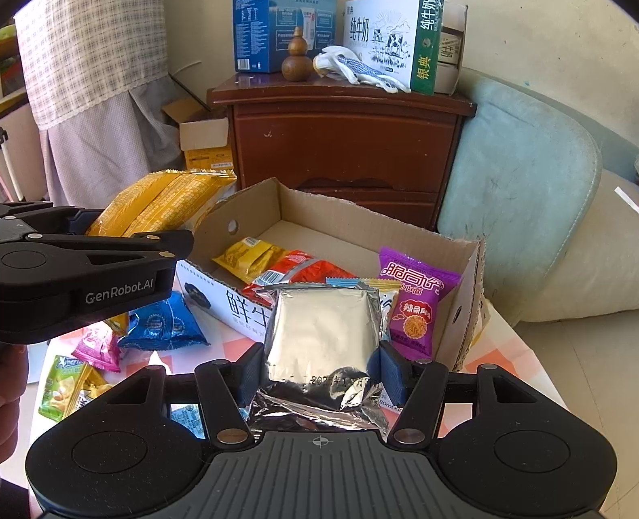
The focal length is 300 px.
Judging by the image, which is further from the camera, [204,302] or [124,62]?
[124,62]

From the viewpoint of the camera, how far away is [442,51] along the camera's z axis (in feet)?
1.387

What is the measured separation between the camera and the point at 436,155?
1.837 feet

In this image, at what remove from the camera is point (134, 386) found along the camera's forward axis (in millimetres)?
70

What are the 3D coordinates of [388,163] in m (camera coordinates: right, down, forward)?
(0.137, -0.191, 0.571)

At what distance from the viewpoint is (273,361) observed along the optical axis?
0.119m

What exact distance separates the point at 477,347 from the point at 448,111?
42.2 cm

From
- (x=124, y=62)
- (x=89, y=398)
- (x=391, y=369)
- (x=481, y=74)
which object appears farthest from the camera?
(x=481, y=74)

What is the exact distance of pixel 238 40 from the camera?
0.557m

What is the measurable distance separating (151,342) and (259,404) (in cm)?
17.7

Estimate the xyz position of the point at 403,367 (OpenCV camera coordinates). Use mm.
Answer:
(29, 37, 97)

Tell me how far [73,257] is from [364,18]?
2.380ft

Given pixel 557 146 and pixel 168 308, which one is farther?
pixel 557 146

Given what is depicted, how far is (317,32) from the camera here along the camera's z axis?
0.585 meters

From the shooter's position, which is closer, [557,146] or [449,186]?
[557,146]

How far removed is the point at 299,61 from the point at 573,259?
571 millimetres

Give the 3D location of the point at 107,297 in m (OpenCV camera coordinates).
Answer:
(-0.070, 0.011, 0.081)

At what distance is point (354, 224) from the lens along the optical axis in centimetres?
38.4

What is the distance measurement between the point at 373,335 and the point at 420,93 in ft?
1.605

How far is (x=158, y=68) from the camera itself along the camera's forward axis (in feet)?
1.719

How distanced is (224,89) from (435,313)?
1.535 feet

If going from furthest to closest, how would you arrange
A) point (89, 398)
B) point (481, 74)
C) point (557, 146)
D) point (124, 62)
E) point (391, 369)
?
point (481, 74)
point (124, 62)
point (557, 146)
point (89, 398)
point (391, 369)

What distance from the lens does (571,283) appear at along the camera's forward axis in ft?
1.313
